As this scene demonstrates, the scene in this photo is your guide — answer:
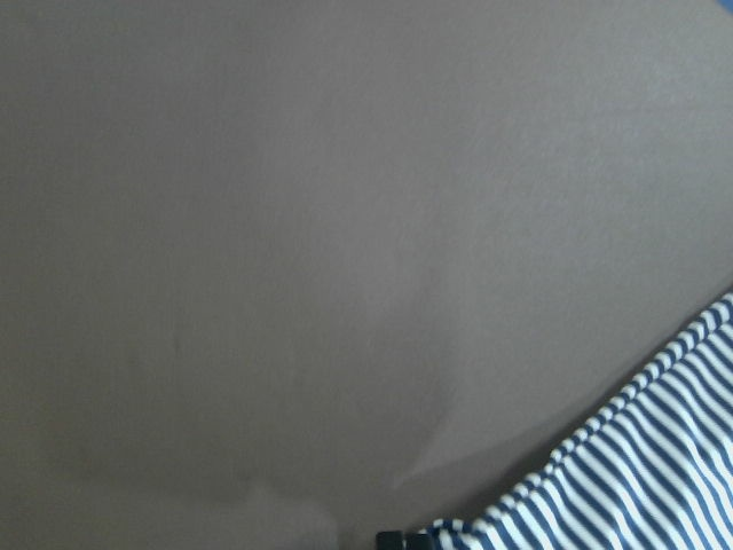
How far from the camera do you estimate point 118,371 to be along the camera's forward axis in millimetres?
165

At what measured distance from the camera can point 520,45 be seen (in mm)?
200

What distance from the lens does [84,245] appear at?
16.6cm

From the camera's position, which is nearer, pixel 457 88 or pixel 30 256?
pixel 30 256

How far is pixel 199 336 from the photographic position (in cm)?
17.0

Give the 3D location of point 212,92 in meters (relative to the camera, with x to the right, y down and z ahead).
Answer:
(-0.051, -0.062, 0.177)

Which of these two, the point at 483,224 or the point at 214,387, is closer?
the point at 214,387

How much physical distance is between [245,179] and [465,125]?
81 mm

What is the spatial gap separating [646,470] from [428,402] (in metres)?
0.08

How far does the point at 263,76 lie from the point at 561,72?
11.1cm

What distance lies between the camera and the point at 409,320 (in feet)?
0.60

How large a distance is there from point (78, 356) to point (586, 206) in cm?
18.2

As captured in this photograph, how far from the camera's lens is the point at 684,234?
0.675ft

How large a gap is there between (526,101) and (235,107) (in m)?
0.10

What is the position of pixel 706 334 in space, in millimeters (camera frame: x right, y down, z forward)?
(128, 21, 200)

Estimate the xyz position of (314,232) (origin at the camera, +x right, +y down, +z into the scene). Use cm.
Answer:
(-1.8, -1.6, 18.0)

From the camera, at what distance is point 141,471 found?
0.536ft

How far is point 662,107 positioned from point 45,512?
0.845 feet

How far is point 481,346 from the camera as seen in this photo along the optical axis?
18.7cm

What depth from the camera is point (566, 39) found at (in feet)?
0.67
